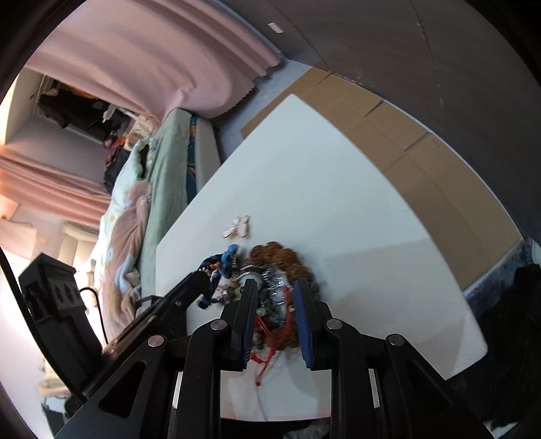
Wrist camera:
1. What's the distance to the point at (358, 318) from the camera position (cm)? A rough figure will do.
13
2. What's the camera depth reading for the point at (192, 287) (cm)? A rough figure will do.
16
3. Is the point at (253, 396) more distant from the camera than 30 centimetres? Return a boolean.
False
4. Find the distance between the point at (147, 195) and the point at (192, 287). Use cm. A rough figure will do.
67
